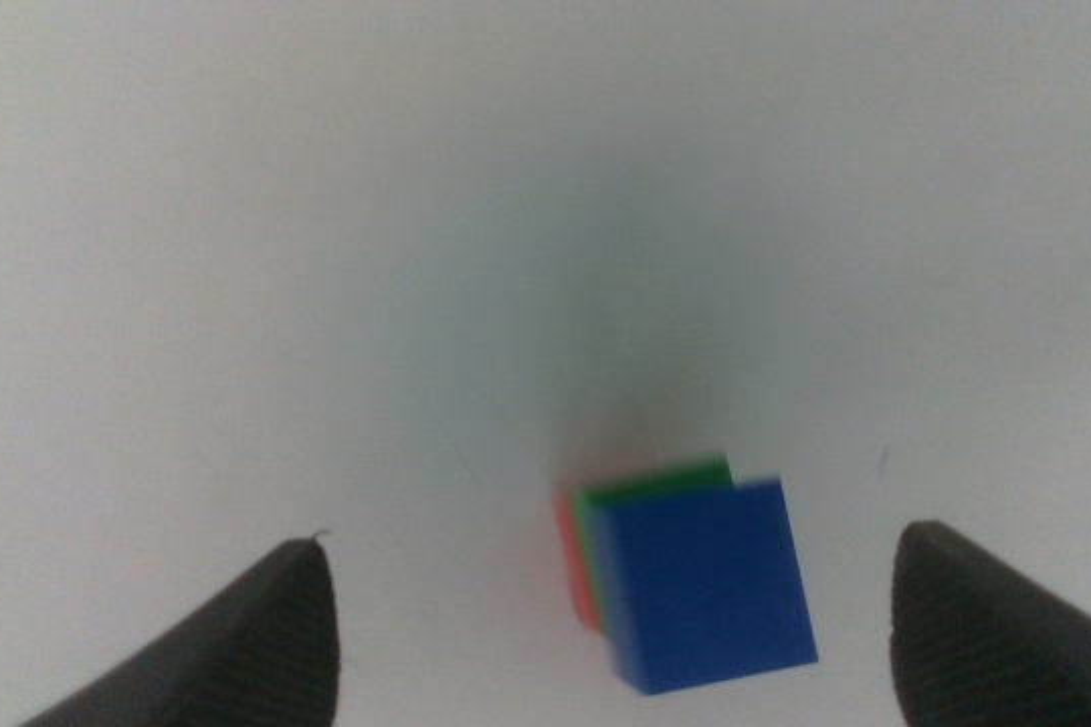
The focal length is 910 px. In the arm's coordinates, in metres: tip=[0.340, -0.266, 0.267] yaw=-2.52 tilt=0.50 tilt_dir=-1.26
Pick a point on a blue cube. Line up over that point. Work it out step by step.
Blue cube: at (702, 586)
Going straight down, the gripper lands at: (496, 513)
Gap right in the picture ≈ 0.046 m
Gap up in the picture ≈ -0.015 m
Picture right, in the arm's axes = (cos(yaw), sin(yaw)) = (cos(-2.52), sin(-2.52)) = (-0.813, -0.582)
Picture up, in the arm's axes = (-sin(yaw), cos(yaw)) = (0.582, -0.813)
Move = gap right * picture right + gap up * picture up = 0.046 * (-0.813, -0.582) + (-0.015) * (0.582, -0.813) = (-0.046, -0.015) m
Goal = tip + move = (0.340, -0.266) + (-0.046, -0.015) = (0.294, -0.281) m
Length of the move = sqrt((-0.046)^2 + (-0.015)^2) = 0.048 m
Already lined up (within 0.02 m)? 0.048 >= 0.02, so no
